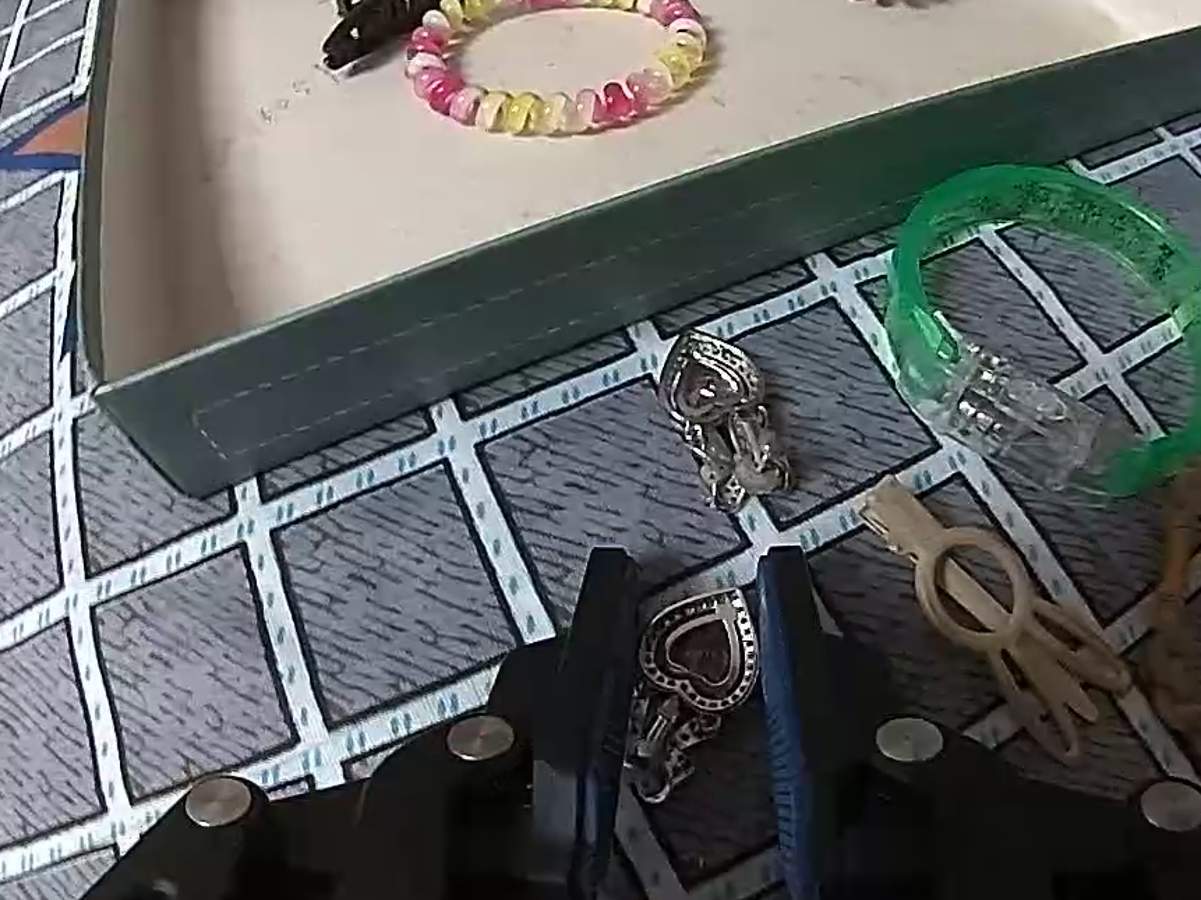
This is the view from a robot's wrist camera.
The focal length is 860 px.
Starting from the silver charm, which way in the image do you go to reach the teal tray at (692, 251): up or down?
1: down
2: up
2
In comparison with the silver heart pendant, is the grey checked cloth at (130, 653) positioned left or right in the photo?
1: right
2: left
2
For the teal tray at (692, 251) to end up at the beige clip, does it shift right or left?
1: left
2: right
2
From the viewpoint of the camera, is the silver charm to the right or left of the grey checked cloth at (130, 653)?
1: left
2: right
2
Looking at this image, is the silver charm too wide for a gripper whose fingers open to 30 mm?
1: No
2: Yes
1
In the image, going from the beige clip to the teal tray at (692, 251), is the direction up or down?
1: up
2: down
1
